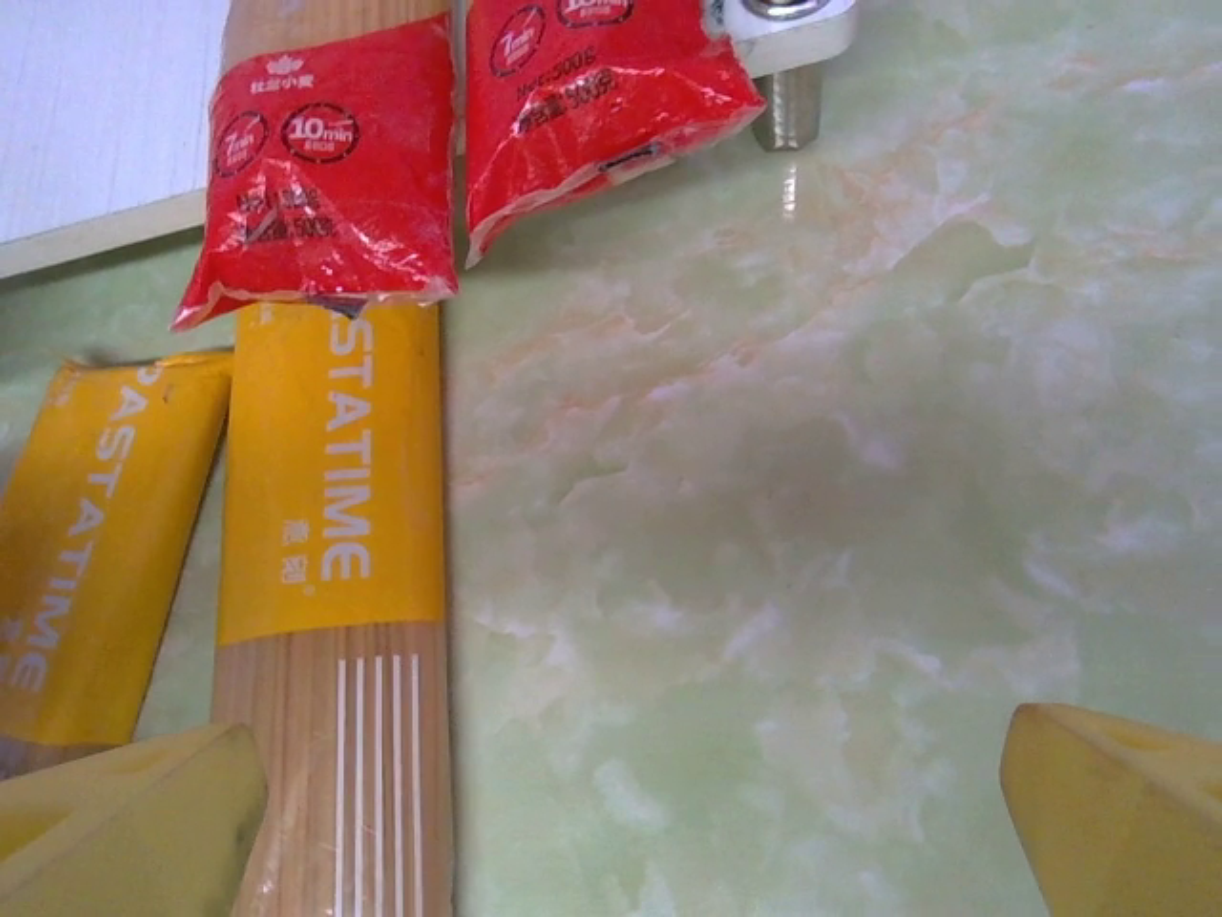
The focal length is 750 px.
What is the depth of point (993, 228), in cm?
26.2
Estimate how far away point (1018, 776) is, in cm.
9.0
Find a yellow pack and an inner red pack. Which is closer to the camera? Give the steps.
Yellow pack: pixel (107, 482), depth ≈ 27.7 cm
Inner red pack: pixel (329, 180), depth ≈ 20.5 cm
Depths: 20.5 < 27.7
Closer to the camera: inner red pack
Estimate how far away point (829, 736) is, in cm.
22.3
